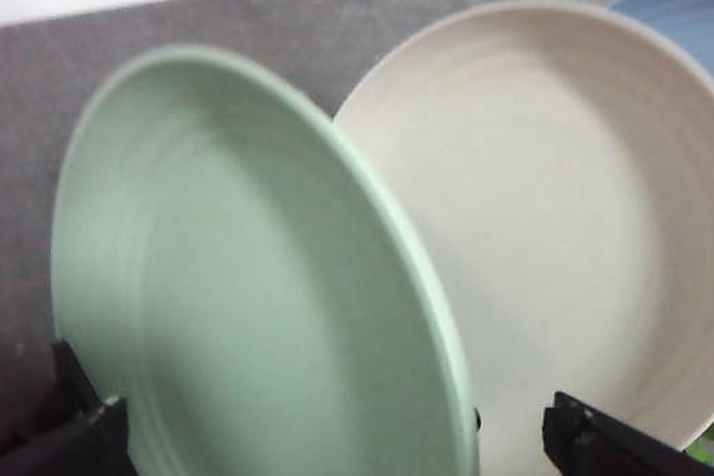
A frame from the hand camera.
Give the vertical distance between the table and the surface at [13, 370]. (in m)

0.000 m.

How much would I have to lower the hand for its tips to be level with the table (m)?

0.171 m.

